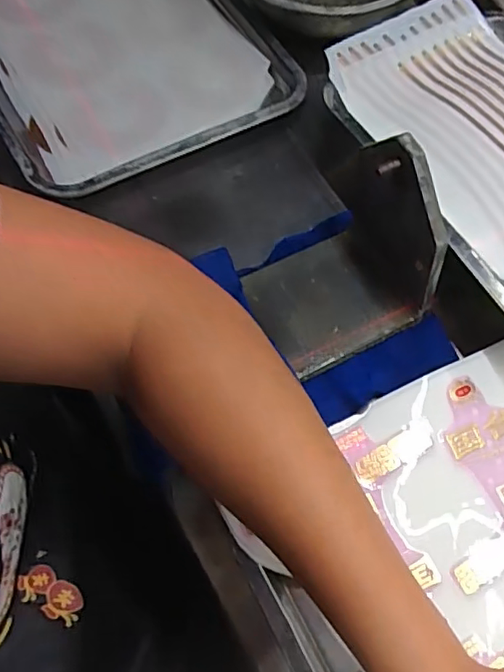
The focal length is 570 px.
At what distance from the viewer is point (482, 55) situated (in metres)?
0.514

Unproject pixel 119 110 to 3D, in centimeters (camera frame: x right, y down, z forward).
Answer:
(-11.5, -20.2, 62.3)

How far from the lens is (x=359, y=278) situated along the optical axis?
0.458 metres

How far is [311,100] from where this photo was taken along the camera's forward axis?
1.835 ft

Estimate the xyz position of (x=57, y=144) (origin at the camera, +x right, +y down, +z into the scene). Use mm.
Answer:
(-161, -157, 585)

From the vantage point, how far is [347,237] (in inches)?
18.78

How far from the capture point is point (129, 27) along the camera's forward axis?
67.6 cm

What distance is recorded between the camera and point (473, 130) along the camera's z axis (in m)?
0.472

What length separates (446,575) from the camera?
0.335 m

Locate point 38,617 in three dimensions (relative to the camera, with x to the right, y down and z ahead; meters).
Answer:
(-0.114, 0.156, 0.313)

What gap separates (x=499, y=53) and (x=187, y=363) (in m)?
0.433

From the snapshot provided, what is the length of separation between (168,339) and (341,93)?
323mm

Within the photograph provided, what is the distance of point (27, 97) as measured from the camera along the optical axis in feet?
2.048

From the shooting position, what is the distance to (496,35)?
51.8 centimetres

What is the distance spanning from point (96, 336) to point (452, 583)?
262 millimetres
